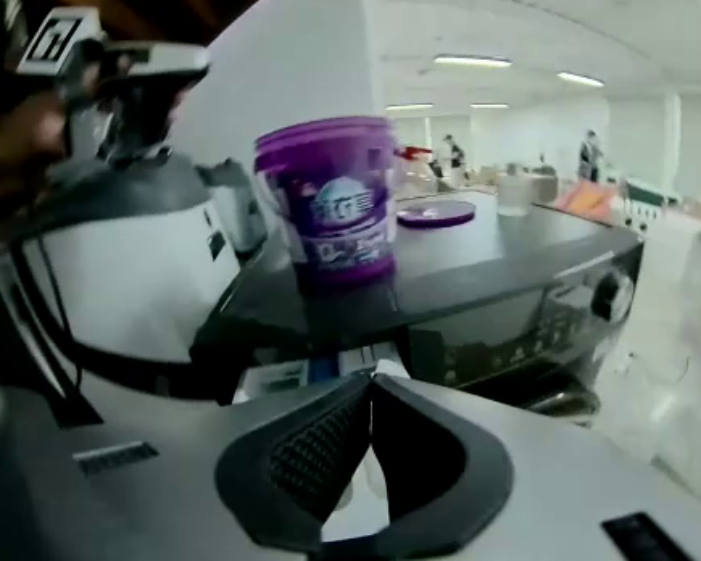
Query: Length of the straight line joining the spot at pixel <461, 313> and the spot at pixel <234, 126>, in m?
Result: about 1.586 m
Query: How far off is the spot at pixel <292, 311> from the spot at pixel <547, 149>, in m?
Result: about 6.161 m
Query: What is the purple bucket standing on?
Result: The dark top of an appliance
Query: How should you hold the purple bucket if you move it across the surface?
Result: Keep it upright and grip it firmly
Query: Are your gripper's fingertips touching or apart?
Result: Touching
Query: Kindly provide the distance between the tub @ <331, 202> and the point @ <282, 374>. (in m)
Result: about 0.169 m
